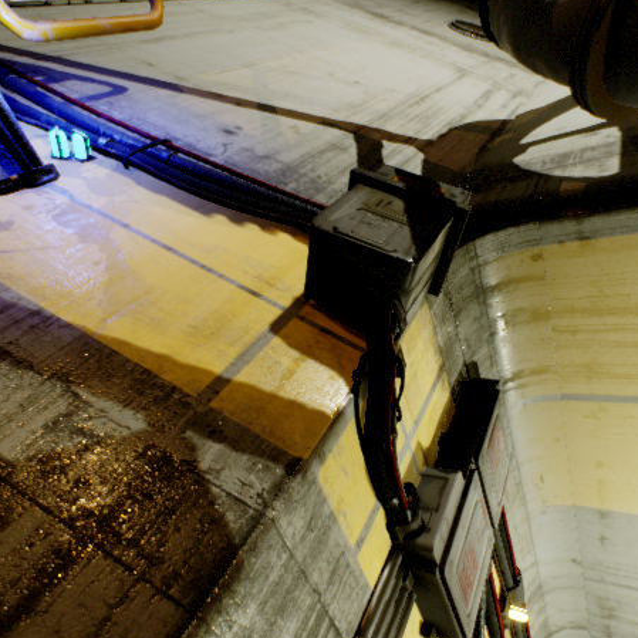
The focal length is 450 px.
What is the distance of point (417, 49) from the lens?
599cm

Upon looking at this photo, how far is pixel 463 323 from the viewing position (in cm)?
252

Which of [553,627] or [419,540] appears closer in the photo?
[419,540]

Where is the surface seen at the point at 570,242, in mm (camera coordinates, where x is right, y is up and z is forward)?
(1314, 392, 2337)

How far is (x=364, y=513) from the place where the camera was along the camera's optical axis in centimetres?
158

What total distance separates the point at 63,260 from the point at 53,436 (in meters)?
0.80

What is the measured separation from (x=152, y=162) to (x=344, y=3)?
6484 mm

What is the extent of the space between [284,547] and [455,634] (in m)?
1.16

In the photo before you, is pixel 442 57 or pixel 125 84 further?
pixel 442 57

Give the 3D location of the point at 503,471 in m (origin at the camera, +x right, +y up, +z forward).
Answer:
(1.03, -0.85, 2.44)

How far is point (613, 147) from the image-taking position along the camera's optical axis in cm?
266

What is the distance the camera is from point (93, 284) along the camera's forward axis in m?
1.73

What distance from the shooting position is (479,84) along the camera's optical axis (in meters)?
5.32

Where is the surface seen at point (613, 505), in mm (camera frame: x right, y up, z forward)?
(2104, -1335, 3070)

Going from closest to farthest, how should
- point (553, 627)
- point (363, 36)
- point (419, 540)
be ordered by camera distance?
point (419, 540) < point (553, 627) < point (363, 36)

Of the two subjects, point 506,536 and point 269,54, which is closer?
point 506,536

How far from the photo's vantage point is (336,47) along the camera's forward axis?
513 centimetres

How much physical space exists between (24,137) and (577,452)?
11.8 feet

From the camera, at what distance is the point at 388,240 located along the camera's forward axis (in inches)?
65.5

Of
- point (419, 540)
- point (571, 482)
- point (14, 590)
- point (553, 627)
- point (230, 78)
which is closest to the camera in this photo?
point (14, 590)

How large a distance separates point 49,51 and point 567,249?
359 centimetres

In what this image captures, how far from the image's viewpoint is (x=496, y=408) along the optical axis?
2.36 metres

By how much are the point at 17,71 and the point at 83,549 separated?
9.31ft
